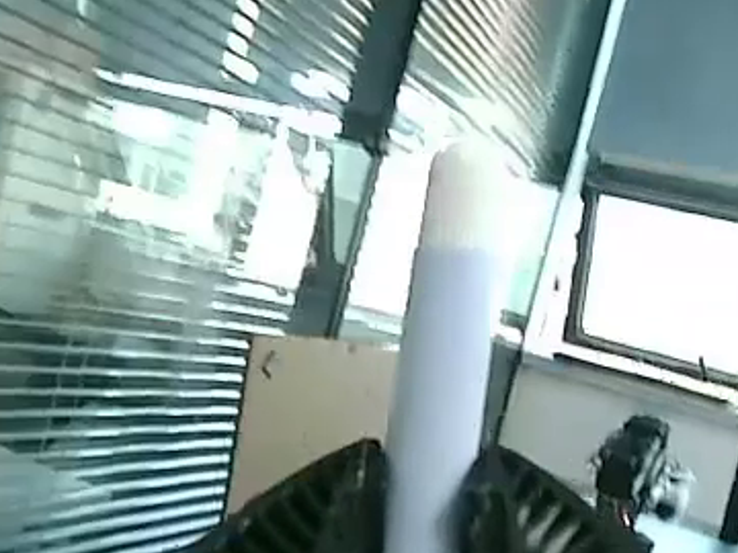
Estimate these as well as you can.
Q: Is the camera more than 1 metre away from the point at 556,150? Answer yes or no.
A: yes
Q: Is the camera more than 0.56 metres away from the point at 343,293? Answer yes or no.
A: yes
Q: Is the camera more than 0.28 metres away from the white cylindrical pen near 431,400? Answer yes or no.
A: no
Q: Is the camera more than 2 metres away from the point at 318,209? Answer yes or no.
A: no
Q: Is the camera more than 2 metres away from the point at 281,156? Answer yes or no.
A: no
Q: Is the camera more than 0.9 metres away from the point at 673,359? Answer yes or no.
A: yes
Q: I'd like the distance from the camera to the point at 259,95. Answer in metres. Round it. Reply in plain English.
A: It's 1.08 metres away.
Q: So how far is the point at 673,359 from the white cylindrical pen near 431,400? Answer in metres. Round it. Reply in plain English.
A: ~2.02 metres
